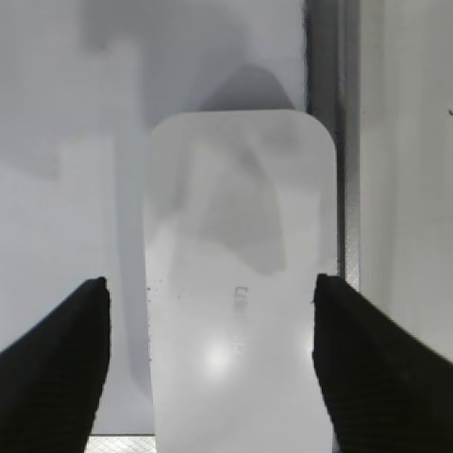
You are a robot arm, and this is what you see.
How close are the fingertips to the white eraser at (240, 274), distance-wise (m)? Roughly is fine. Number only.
0.03

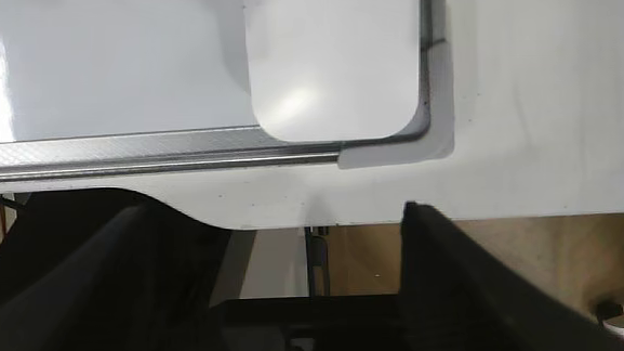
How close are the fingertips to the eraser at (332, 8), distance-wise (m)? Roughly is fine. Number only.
0.09

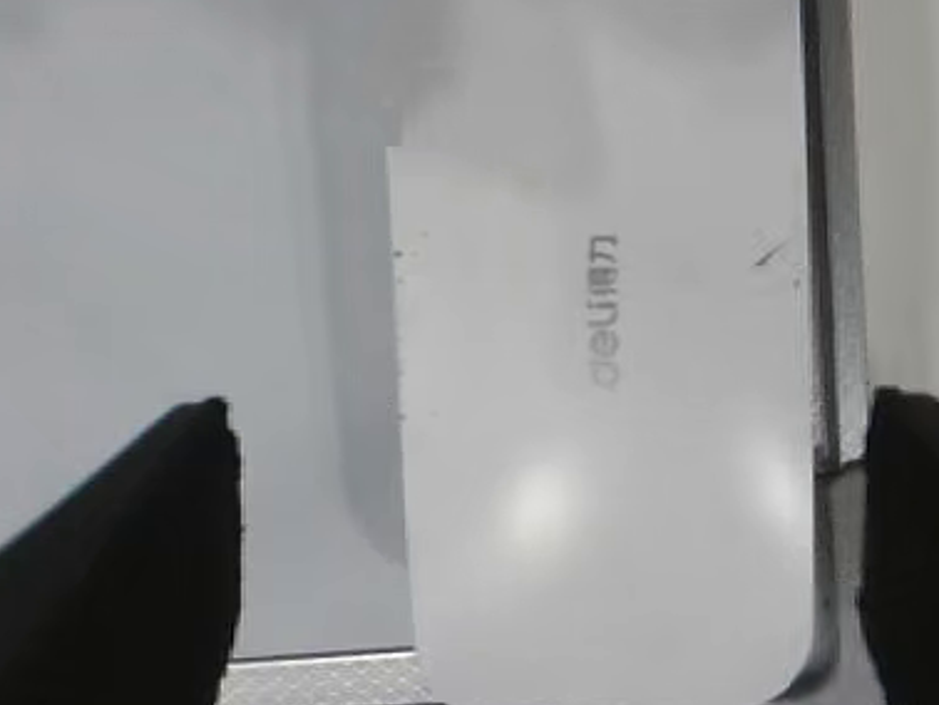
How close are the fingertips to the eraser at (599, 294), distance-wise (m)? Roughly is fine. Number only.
0.06

